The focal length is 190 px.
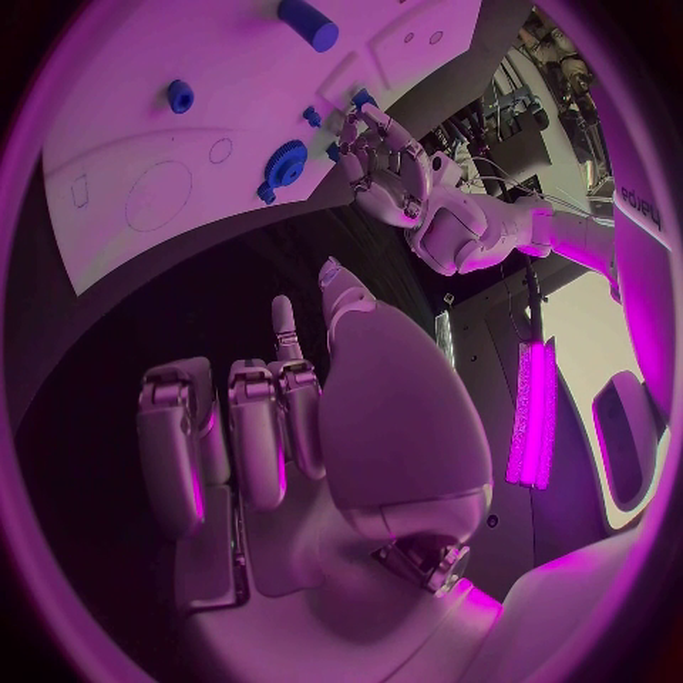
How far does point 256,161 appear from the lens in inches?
6.65

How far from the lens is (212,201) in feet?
0.547

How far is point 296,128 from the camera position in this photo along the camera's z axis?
16.5 cm

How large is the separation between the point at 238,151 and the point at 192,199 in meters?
0.059

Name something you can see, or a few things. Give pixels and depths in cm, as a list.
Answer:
- gear (285, 170): 19.6 cm

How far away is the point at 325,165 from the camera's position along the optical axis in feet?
0.950

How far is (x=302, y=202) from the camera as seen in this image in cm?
38.2

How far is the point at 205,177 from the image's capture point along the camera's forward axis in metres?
0.131

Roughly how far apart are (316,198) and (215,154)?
0.340 metres

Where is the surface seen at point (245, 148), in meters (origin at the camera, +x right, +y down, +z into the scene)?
(-0.090, -0.153, 0.141)

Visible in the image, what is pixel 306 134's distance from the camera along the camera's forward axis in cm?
18.6

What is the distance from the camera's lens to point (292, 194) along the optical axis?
0.987 feet

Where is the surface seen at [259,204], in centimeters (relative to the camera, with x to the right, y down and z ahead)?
(-11.6, -16.6, 24.9)
